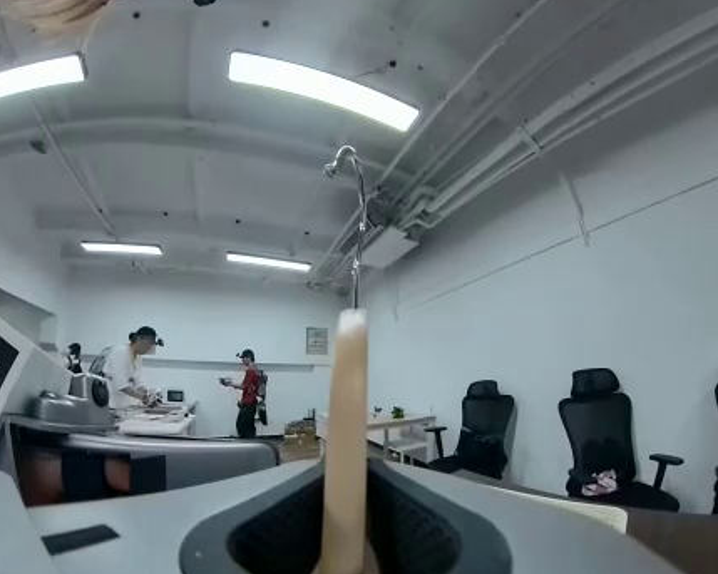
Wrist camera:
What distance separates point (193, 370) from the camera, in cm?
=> 376.6
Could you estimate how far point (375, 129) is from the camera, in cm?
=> 248.2
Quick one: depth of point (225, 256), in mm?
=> 4218
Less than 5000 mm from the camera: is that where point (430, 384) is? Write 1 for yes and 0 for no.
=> 1
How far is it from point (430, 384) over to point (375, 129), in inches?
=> 113.6
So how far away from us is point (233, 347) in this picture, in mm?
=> 4191
